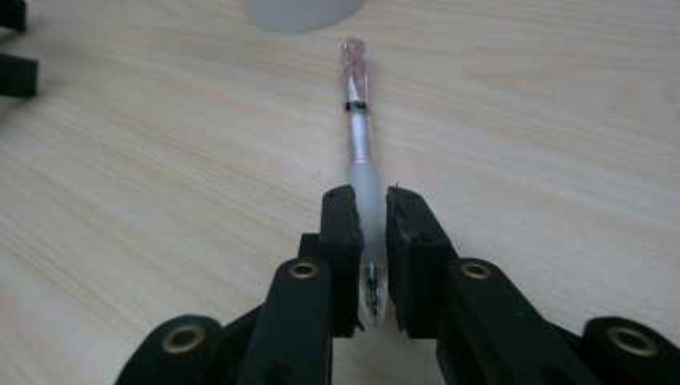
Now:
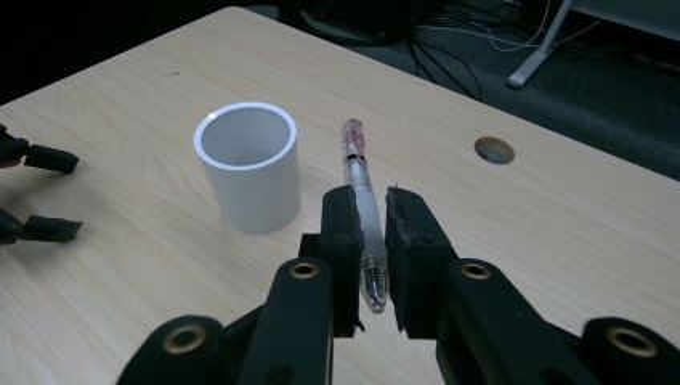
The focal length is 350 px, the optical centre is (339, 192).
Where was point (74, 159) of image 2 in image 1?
[20, 2]
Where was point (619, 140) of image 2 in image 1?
out of view
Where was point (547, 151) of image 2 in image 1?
out of view
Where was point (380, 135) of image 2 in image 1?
out of view
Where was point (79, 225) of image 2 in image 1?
[34, 66]
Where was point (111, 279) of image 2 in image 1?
[97, 129]
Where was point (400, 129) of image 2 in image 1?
out of view
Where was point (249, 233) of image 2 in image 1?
[301, 30]
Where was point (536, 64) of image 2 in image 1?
out of view
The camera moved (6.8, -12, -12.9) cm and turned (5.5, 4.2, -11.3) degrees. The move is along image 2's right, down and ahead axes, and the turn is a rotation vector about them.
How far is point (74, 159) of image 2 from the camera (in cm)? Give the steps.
Match in image 1: (20, 2)
Lens distortion: small
Without the rotation = (20, 2) rotated by (-5.5, -4.2, 11.3) degrees = (32, -28)
Parallax in y = -28 - 159 = -187 px
Pixels from centre = -28 - 192 = -220 px
Depth = (focal length * move down - pixels from centre * move ahead) / parallax = (350 * (-12) - (-220) * (-12.9)) / (-187) = (-4200 - 2838) / (-187) = -7038 / (-187) = 37.6 cm
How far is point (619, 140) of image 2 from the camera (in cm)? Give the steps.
Match in image 1: out of view, so can't triangulate
Estimated depth ~ 143.7 cm
